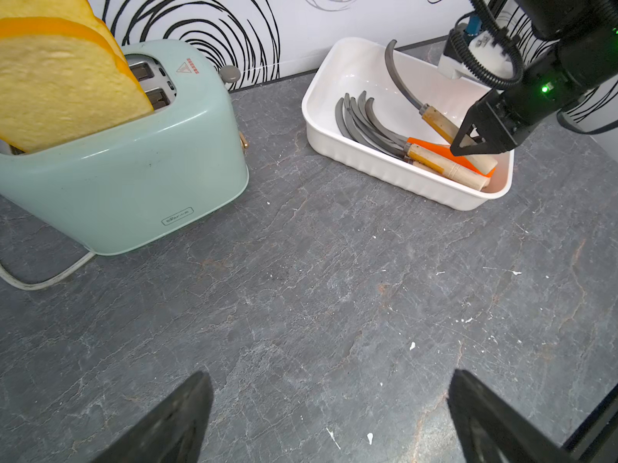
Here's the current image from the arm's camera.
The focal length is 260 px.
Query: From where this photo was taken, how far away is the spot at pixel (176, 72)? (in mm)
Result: 287
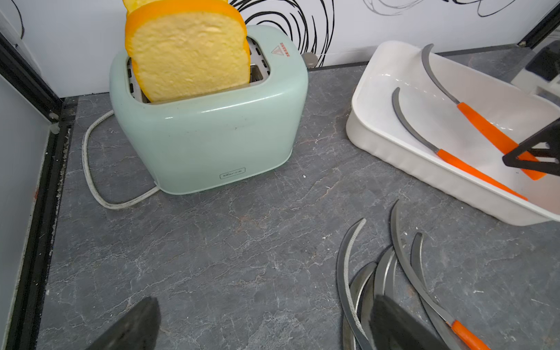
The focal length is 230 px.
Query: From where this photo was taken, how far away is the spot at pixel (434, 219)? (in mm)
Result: 394
